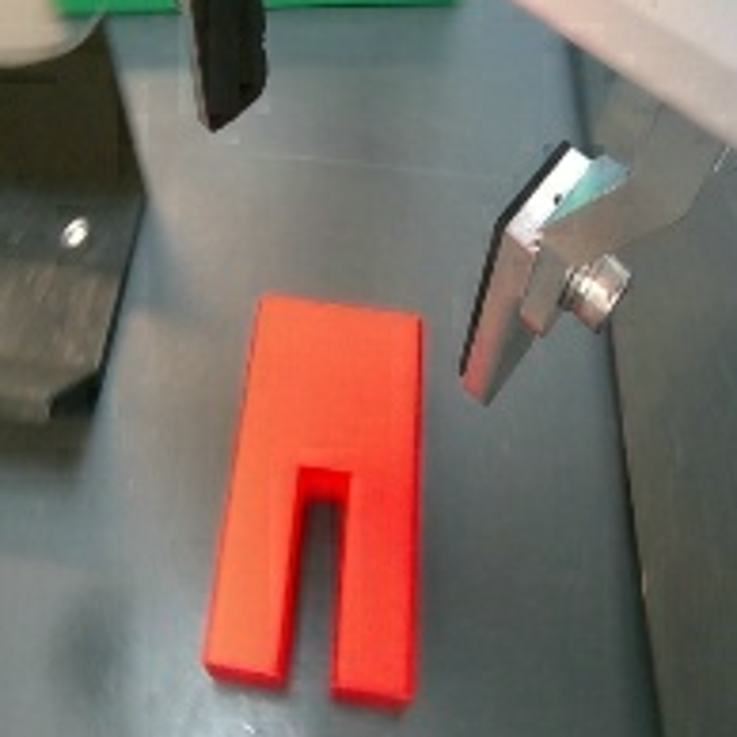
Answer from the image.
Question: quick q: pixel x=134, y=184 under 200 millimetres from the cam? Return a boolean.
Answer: False

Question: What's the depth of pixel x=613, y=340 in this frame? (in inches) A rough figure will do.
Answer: 10

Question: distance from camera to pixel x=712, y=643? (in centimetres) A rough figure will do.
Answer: 19

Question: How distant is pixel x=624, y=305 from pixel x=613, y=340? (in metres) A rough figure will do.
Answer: 0.01

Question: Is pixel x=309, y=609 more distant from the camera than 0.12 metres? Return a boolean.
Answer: True

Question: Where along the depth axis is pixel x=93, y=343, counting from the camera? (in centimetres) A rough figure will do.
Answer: 23

